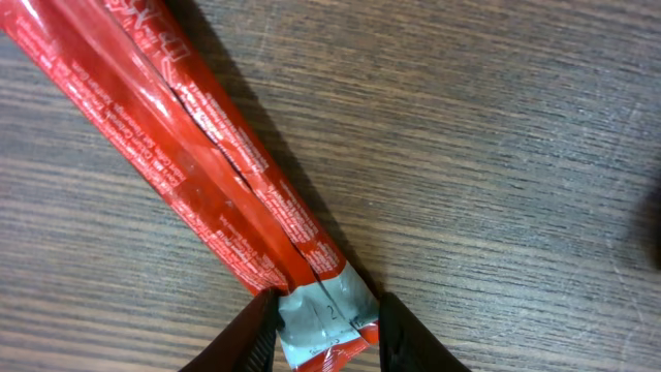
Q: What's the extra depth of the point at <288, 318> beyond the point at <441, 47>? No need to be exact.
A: 2 cm
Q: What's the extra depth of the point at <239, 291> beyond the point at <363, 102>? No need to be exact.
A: 2 cm
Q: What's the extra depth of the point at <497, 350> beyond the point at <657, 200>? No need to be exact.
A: 2 cm
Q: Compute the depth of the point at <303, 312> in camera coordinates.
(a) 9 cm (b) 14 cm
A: (a)
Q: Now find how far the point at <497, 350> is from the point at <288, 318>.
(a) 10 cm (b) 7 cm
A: (b)
